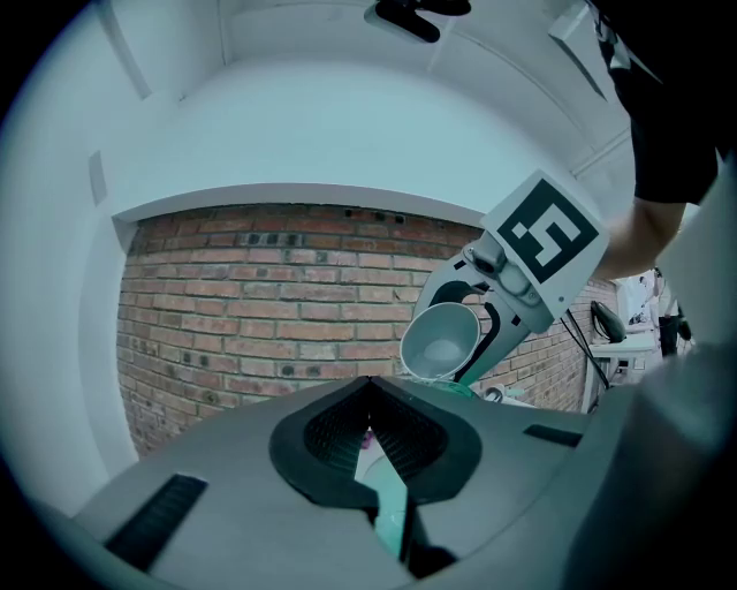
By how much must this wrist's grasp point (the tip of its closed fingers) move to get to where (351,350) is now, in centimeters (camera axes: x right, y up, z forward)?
(-5.5, -11.9, 39.6)

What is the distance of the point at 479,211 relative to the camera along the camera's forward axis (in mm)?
527

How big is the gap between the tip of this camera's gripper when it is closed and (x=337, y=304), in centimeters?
42.6

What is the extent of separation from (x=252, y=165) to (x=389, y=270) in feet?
1.819

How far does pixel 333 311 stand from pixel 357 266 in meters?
0.163

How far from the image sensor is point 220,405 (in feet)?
1.304

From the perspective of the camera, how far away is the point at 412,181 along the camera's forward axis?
0.491 meters

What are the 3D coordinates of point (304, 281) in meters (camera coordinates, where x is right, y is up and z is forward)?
(-0.194, 0.036, 0.518)

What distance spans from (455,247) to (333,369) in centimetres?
63.3

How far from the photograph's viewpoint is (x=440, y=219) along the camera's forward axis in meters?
0.659

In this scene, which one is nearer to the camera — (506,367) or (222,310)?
(222,310)

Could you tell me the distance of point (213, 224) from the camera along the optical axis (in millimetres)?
491

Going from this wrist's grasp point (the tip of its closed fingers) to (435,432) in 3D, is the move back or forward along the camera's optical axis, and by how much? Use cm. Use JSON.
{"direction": "back", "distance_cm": 5.2}

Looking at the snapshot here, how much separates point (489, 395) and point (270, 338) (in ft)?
2.347

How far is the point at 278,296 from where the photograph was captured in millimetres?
496

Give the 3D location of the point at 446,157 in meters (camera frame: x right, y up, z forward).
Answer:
(0.311, 0.539, 0.553)

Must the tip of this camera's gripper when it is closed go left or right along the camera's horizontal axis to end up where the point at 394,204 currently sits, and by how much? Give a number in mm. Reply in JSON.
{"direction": "right", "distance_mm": 80}

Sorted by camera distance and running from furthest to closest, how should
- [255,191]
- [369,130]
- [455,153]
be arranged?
[455,153]
[369,130]
[255,191]

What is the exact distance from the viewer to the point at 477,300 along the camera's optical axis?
2.046ft

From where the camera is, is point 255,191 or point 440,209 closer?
point 255,191

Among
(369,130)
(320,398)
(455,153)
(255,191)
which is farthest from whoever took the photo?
(455,153)

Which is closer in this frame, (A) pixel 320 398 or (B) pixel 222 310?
(A) pixel 320 398

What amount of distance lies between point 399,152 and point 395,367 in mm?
724

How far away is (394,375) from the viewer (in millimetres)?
513

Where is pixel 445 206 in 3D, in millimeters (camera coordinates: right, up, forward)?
(260, 292, 524)

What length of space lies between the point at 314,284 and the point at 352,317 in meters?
0.155

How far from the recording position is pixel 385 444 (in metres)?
0.090
